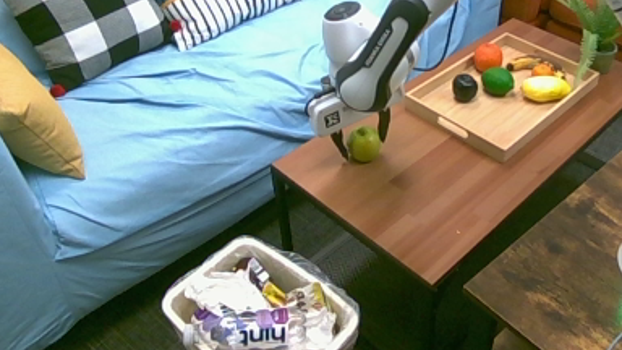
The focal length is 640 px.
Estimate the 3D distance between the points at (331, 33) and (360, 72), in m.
0.124
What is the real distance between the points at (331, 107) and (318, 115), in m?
0.029
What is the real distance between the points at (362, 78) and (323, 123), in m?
0.222
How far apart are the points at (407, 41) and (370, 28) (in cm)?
15.4
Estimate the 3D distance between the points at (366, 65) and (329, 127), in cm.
25.4
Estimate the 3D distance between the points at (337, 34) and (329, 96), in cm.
15.0
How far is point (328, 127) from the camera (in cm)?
124.8
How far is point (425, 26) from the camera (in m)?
0.977
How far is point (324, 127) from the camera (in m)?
1.244
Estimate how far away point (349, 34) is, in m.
1.128
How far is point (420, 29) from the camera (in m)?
0.974
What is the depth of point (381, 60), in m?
1.022
